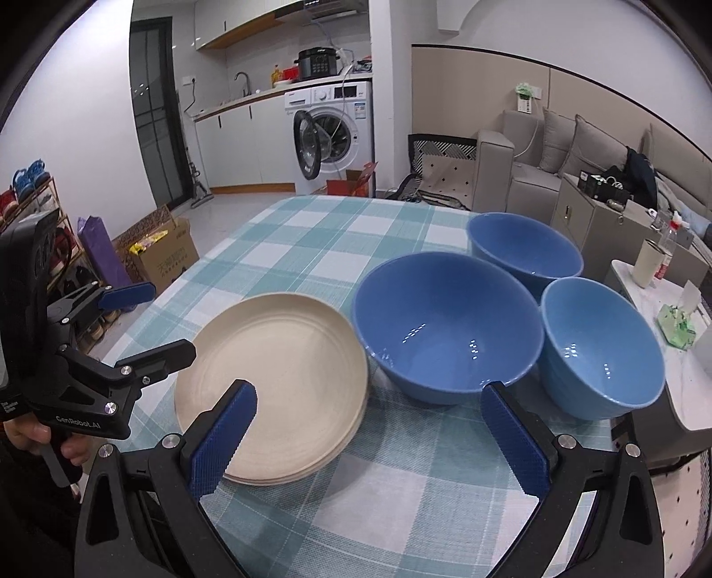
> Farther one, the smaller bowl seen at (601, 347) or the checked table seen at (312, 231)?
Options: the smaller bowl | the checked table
the checked table
